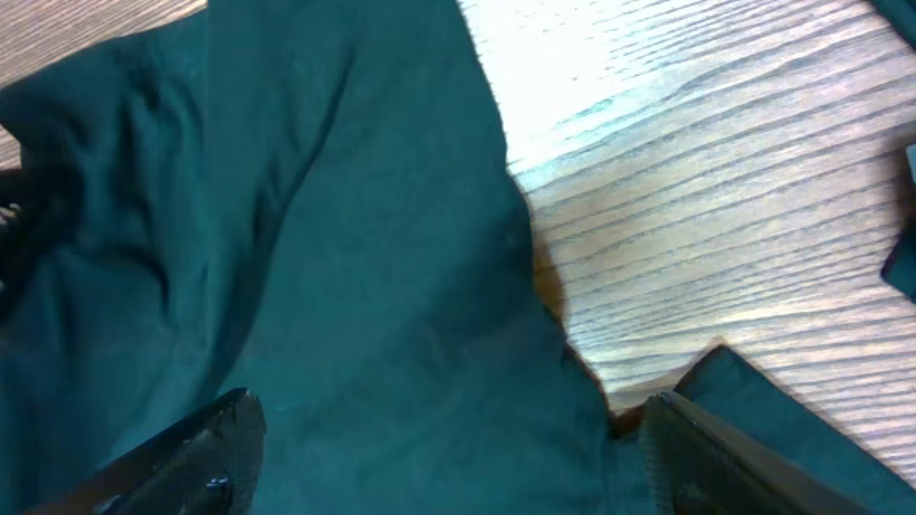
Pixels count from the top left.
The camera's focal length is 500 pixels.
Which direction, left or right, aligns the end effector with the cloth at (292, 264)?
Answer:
Left.
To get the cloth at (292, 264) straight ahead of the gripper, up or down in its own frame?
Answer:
Down.
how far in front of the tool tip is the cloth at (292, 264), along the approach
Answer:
About 18.2 cm.
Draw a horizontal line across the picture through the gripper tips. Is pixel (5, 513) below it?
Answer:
Yes.
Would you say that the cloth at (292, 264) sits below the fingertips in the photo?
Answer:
No.
